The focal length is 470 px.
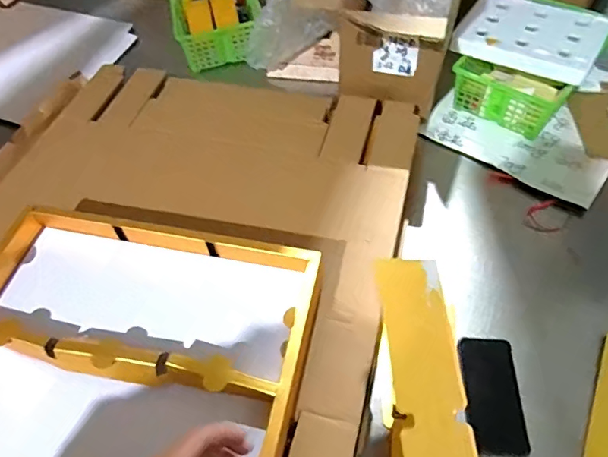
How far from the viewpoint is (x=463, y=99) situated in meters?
0.97

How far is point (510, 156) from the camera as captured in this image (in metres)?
0.91

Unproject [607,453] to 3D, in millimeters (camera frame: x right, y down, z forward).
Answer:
(384, 286, 600)

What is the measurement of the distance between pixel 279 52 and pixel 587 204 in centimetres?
64.9

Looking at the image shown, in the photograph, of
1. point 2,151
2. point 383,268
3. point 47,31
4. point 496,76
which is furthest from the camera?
point 47,31

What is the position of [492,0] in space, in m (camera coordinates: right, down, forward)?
(0.383, -0.465, 0.982)

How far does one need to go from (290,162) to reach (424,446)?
1.688 ft

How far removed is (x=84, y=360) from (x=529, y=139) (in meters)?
0.87

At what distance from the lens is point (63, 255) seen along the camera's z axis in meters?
0.67

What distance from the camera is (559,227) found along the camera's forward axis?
0.81m

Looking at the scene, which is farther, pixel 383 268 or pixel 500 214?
pixel 500 214

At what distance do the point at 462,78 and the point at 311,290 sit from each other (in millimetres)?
601

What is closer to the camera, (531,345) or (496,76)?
(531,345)

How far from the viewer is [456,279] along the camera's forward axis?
771 millimetres

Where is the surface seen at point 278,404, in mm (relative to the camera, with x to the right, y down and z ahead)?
(-28, 194, 508)

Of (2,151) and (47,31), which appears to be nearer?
(2,151)

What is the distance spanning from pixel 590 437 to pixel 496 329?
175 mm

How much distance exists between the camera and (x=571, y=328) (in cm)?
71.3

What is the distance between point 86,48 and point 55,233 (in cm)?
67.8

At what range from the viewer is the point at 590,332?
707 millimetres

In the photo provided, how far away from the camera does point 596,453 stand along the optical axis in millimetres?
604

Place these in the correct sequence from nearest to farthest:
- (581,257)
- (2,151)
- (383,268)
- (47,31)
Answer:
(383,268), (581,257), (2,151), (47,31)

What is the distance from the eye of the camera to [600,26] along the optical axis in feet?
2.99
